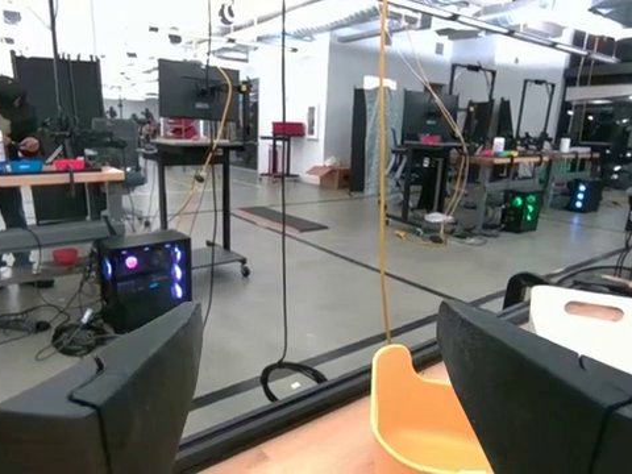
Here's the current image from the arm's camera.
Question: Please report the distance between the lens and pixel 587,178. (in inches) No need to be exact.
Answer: 161

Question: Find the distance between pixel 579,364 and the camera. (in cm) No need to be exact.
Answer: 7

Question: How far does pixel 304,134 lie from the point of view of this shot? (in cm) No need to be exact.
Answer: 524

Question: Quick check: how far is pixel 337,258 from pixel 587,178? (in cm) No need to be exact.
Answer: 261

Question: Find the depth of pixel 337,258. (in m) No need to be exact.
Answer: 3.10

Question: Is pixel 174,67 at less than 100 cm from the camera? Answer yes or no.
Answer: no

